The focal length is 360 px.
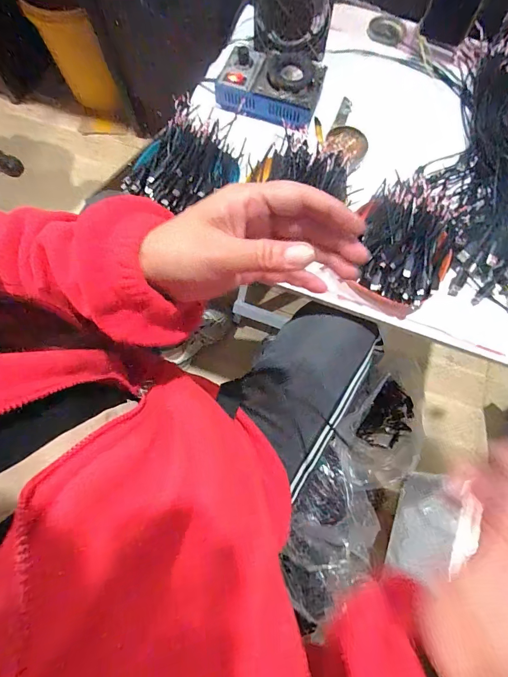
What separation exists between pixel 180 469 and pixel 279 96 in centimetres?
51.3

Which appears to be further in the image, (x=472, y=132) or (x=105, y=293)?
(x=472, y=132)

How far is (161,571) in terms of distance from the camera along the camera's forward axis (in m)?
0.203

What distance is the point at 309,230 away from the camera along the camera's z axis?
0.795 feet

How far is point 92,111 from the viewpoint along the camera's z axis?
3.830 ft

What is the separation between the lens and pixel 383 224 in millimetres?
435

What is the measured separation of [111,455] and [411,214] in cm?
41.7

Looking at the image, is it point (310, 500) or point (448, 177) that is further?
point (310, 500)

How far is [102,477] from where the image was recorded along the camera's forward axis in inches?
8.52

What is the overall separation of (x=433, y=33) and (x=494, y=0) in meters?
0.093

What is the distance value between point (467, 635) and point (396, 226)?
0.392 metres

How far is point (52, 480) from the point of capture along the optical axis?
0.193 meters

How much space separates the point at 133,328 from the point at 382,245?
30.2 centimetres

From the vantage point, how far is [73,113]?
3.867ft

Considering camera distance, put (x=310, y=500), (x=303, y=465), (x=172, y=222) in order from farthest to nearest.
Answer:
(x=310, y=500) > (x=303, y=465) > (x=172, y=222)

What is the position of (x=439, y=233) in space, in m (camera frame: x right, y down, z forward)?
(0.237, -0.134, 0.442)

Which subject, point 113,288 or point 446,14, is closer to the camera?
point 113,288

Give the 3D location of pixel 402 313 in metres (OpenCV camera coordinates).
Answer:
(0.193, -0.033, 0.453)

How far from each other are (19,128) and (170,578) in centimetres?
136.5

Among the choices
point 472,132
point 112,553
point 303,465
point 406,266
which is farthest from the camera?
point 472,132

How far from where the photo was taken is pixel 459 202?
0.491 meters

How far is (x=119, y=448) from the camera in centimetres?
24.1

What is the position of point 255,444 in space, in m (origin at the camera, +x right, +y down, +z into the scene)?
(0.003, 0.130, 0.447)
